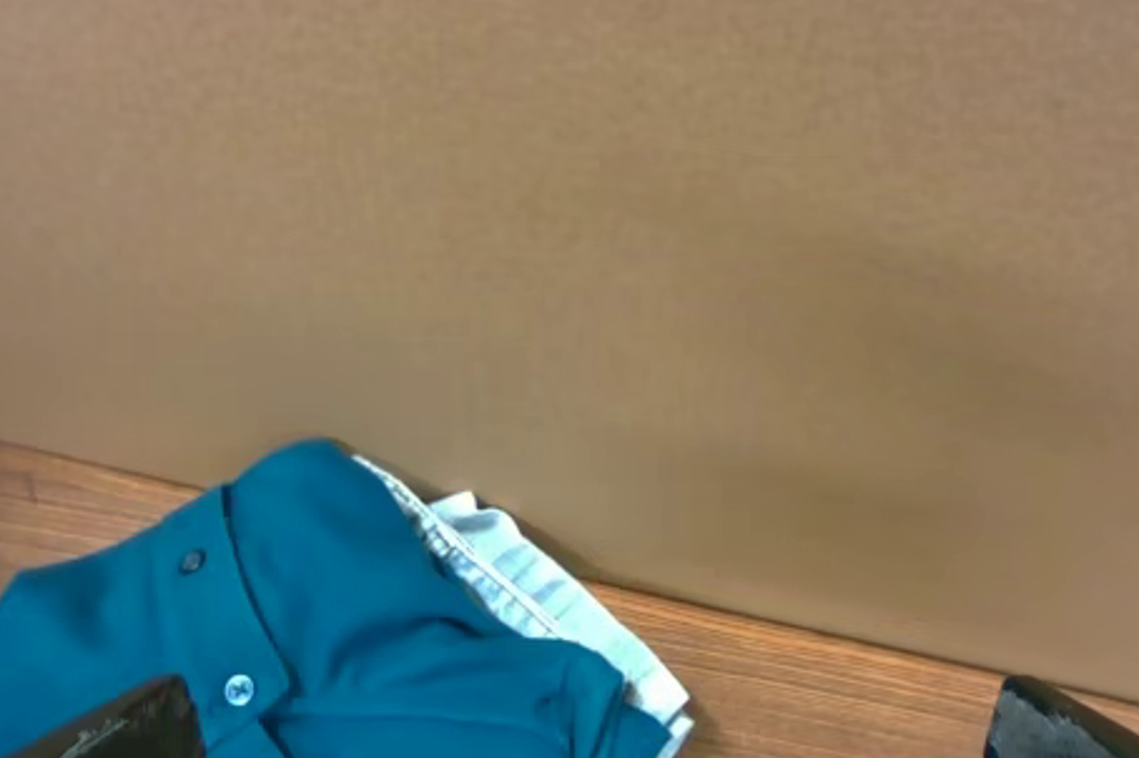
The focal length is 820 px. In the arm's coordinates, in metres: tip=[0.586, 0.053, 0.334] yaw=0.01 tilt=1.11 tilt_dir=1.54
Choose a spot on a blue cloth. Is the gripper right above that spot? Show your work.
Blue cloth: at (435, 749)
Going straight down, the gripper lands: below the picture
Error right in the picture ≈ -0.044 m
Error up in the picture ≈ 0.063 m
Picture right, in the arm's axes = (cos(yaw), sin(yaw)) = (cos(0.01), sin(0.01)) = (1.000, 0.010)
Picture up, in the arm's axes = (-sin(yaw), cos(yaw)) = (-0.010, 1.000)
Move = error right · picture right + error up · picture up = -0.044 · (1.000, 0.010) + 0.063 · (-0.010, 1.000) = (-0.045, 0.063) m
Goal = tip + move = (0.586, 0.053) + (-0.045, 0.063) = (0.541, 0.116) m
Length of the move = √((-0.045)² + 0.063²) = 0.077 m
Lined up (within 0.02 m)? 0.077 ≥ 0.02, so no
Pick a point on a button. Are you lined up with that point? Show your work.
Button: at (239, 686)
Going straight down, the gripper lands: below the picture
Error right in the picture ≈ -0.121 m
Error up in the picture ≈ 0.081 m
Picture right, in the arm's axes = (cos(yaw), sin(yaw)) = (cos(0.01), sin(0.01)) = (1.000, 0.010)
Picture up, in the arm's axes = (-sin(yaw), cos(yaw)) = (-0.010, 1.000)
Move = error right · picture right + error up · picture up = -0.121 · (1.000, 0.010) + 0.081 · (-0.010, 1.000) = (-0.122, 0.080) m
Goal = tip + move = (0.586, 0.053) + (-0.122, 0.080) = (0.464, 0.133) m
Length of the move = √((-0.122)² + 0.080²) = 0.146 m
Lined up (within 0.02 m)? 0.146 ≥ 0.02, so no
